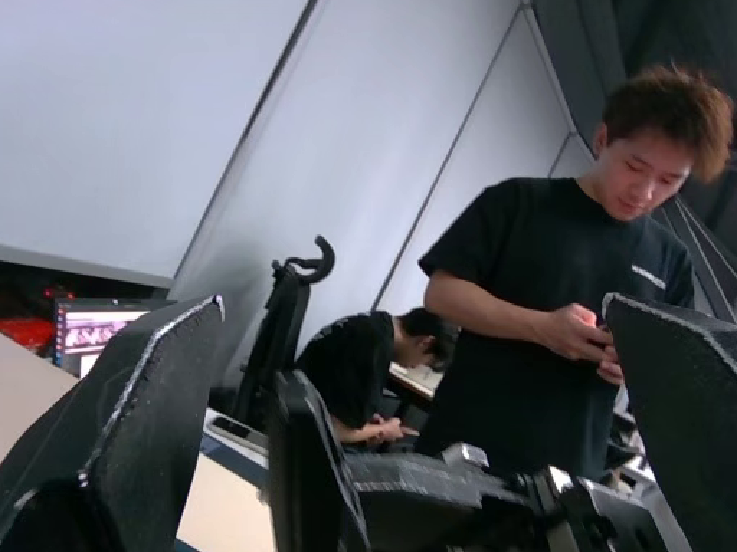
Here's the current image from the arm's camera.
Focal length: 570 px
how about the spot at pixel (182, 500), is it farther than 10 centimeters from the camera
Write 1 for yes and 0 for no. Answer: 0
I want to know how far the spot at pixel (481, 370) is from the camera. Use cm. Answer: ~99.3 centimeters
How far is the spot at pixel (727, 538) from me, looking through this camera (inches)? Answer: ~2.8 inches
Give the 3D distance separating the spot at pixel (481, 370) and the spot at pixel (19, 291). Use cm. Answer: ~80.2 centimeters
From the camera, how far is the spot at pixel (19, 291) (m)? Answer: ~0.964 meters
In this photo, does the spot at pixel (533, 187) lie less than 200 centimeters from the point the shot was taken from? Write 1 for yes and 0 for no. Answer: 1
